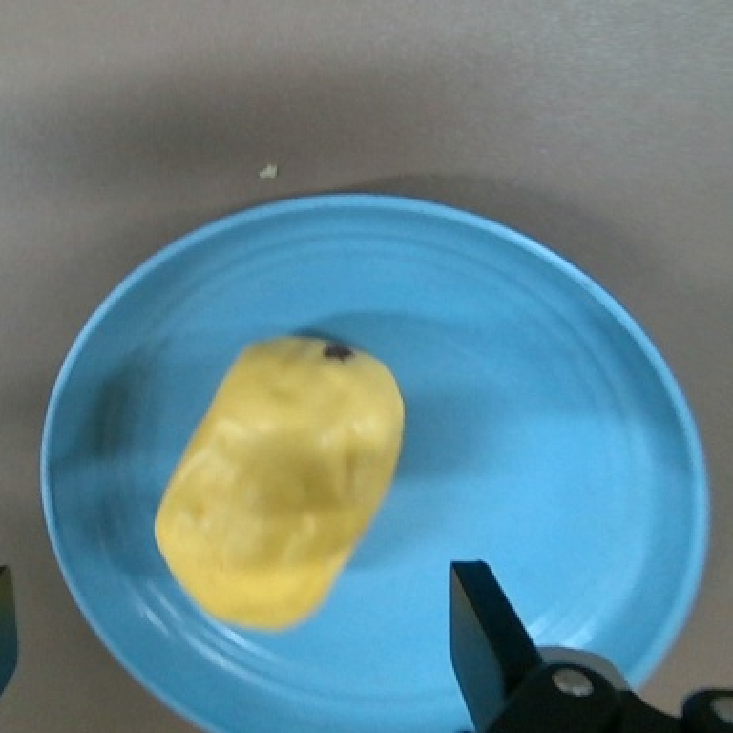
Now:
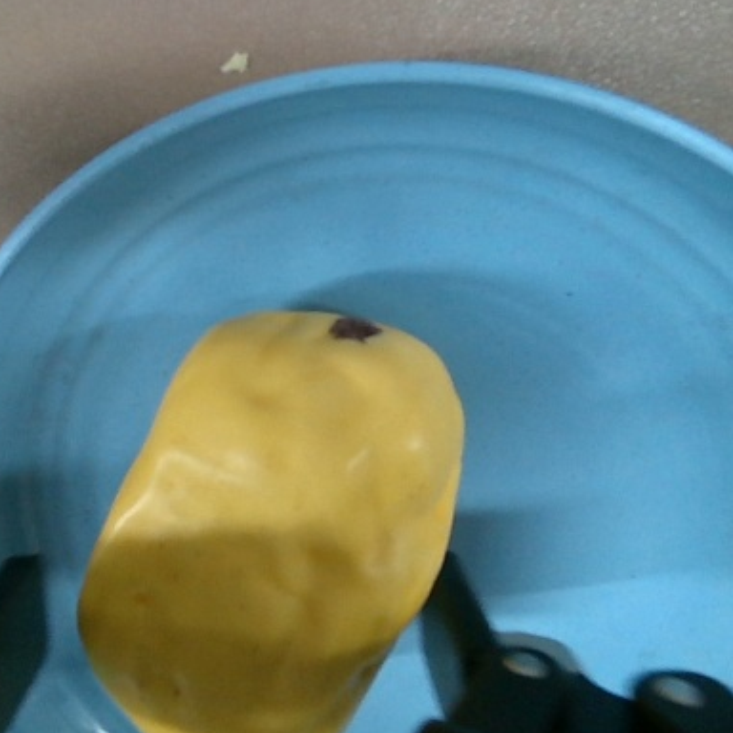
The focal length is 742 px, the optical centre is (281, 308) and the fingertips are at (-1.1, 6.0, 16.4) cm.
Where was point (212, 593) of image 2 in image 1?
[247, 508]
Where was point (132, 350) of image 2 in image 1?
[189, 351]
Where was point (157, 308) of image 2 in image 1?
[208, 326]
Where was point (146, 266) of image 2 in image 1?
[202, 301]
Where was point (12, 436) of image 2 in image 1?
[105, 404]
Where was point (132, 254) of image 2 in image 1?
[194, 293]
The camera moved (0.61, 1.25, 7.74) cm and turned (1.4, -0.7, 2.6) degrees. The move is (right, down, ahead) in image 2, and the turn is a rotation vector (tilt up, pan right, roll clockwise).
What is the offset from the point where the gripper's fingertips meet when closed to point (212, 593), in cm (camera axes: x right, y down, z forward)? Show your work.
Same point in image 1: (247, 508)
Lens distortion: small
Corrected for the turn = (247, 508) rotated by (-1.4, 0.7, -2.6) degrees = (265, 529)
Parallax in y = 529 − 593 = -64 px
Pixels from centre = 529 − 308 = 221 px
Depth = (focal length × move down − pixels from centre × move ahead) ÷ parallax = (742 × 1.25 − 221 × 7.74) ÷ (-64) = (927.5 − 1710.54) ÷ (-64) = -783.04 ÷ (-64) = 12.2 cm
Right of the camera = (x − centre x) × depth ÷ focal length = (212 − 281) × 12.2 ÷ 742 = -1.1 cm
Down from the camera = (y − centre y) × depth ÷ focal length = (593 − 308) × 12.2 ÷ 742 = 4.7 cm
From the fingertips = (right, down, depth) − fingertips = (-1.1, 4.7, 12.2) − (-1.1, 6.0, 16.4) = (0.0, -1.3, -4.2) cm
Between the fingers? maybe
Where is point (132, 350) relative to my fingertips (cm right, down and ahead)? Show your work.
Same point in image 1: (189, 351)
Lens distortion: small
Corrected for the turn = (189, 351) rotated by (-1.4, 0.7, -2.6) degrees = (200, 373)
Parallax in x = 200 − 132 = 68 px
Pixels from centre = 200 − 281 = -81 px
Depth = (focal length × move right − pixels from centre × move ahead) ÷ parallax = (742 × 0.61 − (-81) × 7.74) ÷ 68 = (452.62 − (-626.94)) ÷ 68 = 1079.56 ÷ 68 = 15.9 cm
Right of the camera = (x − centre x) × depth ÷ focal length = (132 − 281) × 15.9 ÷ 742 = -3.2 cm
Down from the camera = (y − centre y) × depth ÷ focal length = (350 − 308) × 15.9 ÷ 742 = 0.9 cm
From the fingertips = (right, down, depth) − fingertips = (-3.2, 0.9, 15.9) − (-1.1, 6.0, 16.4) = (-2.1, -5.1, -0.5) cm
Between the fingers? no
